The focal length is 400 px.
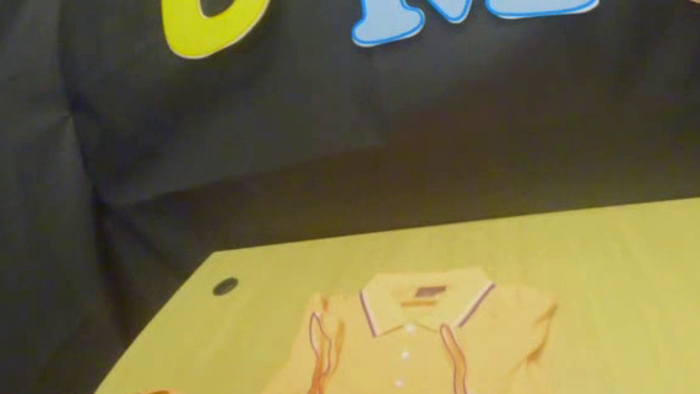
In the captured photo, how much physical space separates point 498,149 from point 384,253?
0.251 metres

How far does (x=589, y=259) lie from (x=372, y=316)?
0.959ft

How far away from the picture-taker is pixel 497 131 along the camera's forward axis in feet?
1.751

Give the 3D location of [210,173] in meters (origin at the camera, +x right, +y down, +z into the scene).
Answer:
(-0.279, -0.058, 0.741)

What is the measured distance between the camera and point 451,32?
48.9 centimetres

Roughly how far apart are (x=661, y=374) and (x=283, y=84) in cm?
66.0

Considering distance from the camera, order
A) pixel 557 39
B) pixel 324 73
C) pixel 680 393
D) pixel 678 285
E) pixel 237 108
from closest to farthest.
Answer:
pixel 680 393, pixel 678 285, pixel 557 39, pixel 324 73, pixel 237 108

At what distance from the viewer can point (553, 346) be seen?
12.45 inches

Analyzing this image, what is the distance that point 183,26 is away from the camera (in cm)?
62.7

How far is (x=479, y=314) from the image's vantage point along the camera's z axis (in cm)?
38.5

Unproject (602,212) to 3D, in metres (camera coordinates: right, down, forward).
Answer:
(0.390, 0.019, 0.522)

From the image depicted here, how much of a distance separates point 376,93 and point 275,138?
19.6 cm

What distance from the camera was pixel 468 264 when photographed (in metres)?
0.507

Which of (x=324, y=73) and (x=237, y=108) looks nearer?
(x=324, y=73)

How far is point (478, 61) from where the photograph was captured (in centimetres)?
49.5

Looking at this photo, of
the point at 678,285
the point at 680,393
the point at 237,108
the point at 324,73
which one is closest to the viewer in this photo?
the point at 680,393

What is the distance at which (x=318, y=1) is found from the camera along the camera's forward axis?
537 millimetres

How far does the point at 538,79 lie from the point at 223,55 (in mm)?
512

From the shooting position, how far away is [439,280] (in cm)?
48.3

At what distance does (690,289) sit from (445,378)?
30.3 cm

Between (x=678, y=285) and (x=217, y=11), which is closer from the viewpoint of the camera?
(x=678, y=285)

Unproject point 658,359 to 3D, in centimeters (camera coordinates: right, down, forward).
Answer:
(27.1, 16.3, 24.2)

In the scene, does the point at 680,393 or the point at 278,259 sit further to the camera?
the point at 278,259
